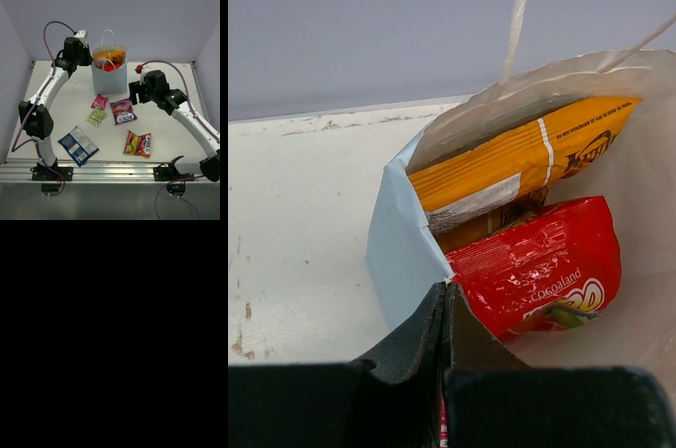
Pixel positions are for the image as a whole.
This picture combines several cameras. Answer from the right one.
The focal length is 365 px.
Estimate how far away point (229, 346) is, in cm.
33.3
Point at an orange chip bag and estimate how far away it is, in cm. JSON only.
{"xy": [518, 159], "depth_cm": 19.5}
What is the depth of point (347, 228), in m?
0.39
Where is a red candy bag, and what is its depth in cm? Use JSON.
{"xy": [537, 266], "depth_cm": 22.2}
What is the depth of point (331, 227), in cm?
38.6
